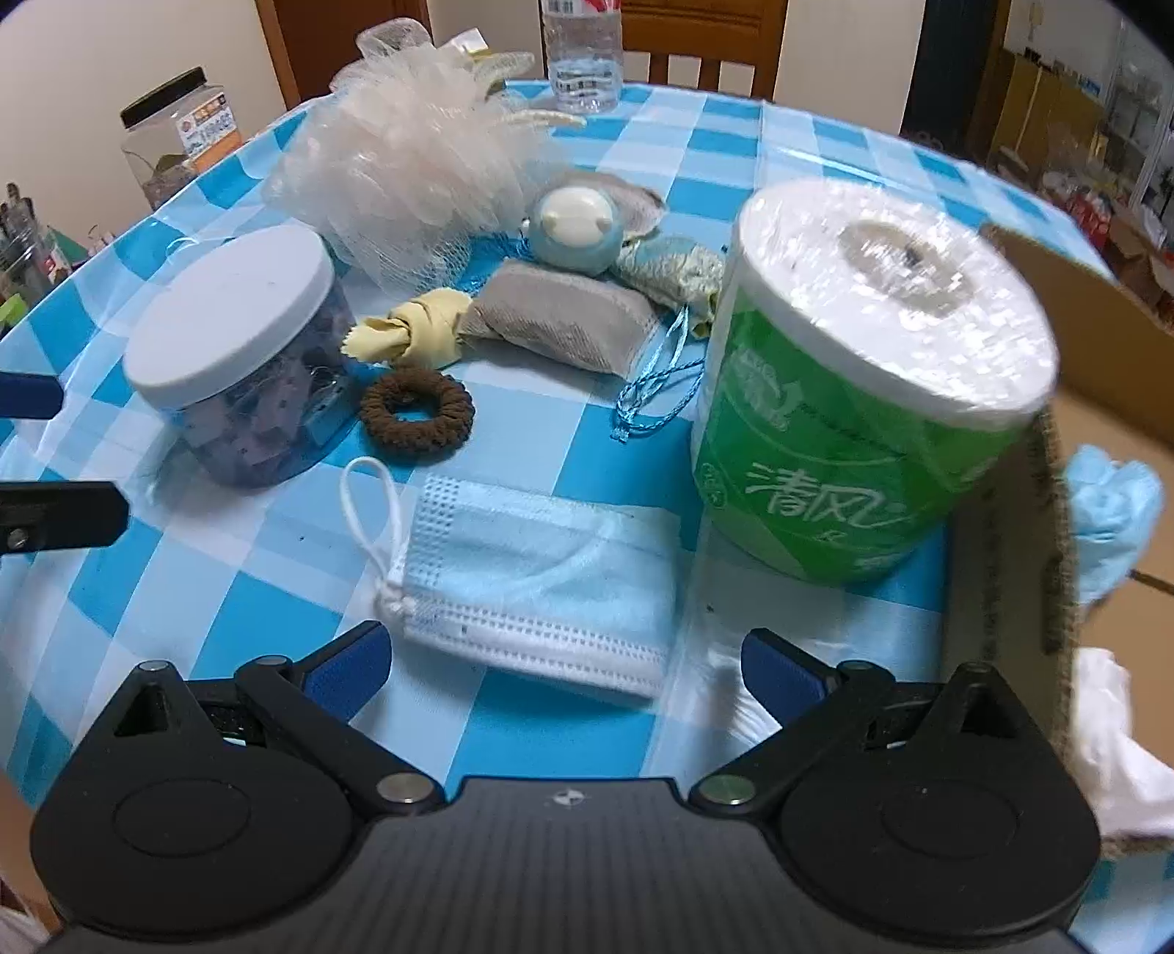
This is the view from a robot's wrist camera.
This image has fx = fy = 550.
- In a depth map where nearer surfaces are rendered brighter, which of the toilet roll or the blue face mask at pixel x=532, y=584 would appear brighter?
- the toilet roll
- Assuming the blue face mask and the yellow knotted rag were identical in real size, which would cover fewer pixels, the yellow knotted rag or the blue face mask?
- the yellow knotted rag
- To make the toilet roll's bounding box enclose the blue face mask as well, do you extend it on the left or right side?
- left
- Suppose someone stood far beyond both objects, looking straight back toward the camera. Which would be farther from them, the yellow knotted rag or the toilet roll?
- the toilet roll
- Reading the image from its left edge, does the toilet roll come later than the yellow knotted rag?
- yes
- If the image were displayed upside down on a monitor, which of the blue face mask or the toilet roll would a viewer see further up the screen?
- the blue face mask
